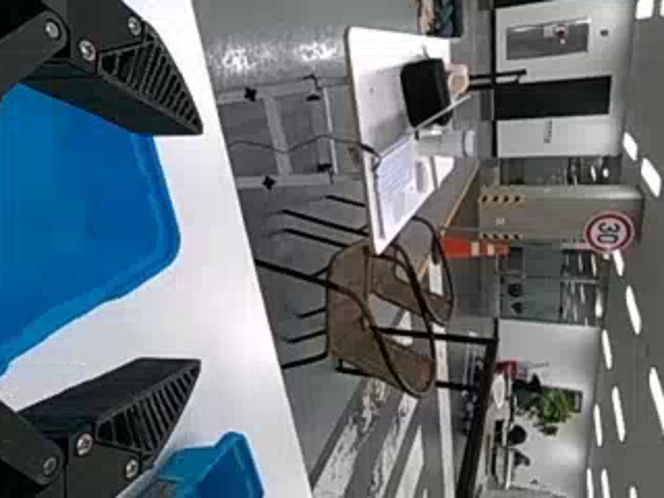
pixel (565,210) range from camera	24.7 feet
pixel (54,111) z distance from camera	1.2 feet
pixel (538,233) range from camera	25.7 feet
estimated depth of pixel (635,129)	24.1 feet
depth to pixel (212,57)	5.7 feet
